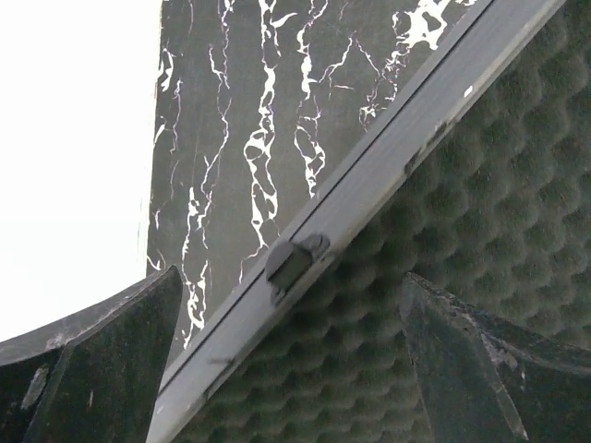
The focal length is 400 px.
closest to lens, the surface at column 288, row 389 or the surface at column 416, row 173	the surface at column 416, row 173
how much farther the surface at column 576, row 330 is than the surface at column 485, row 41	3.6 inches
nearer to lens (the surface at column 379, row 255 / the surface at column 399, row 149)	the surface at column 399, row 149
